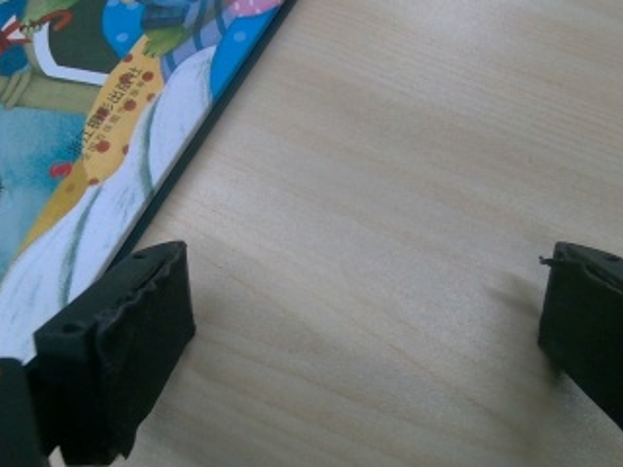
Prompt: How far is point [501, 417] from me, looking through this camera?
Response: 9.4 centimeters

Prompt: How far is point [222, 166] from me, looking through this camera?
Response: 12.0 centimeters

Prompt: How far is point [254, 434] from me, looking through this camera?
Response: 9.4 centimeters

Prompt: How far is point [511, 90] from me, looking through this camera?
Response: 12.6 centimeters

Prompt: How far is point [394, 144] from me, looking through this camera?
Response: 12.0 centimeters

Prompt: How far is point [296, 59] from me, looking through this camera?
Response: 13.3 centimeters

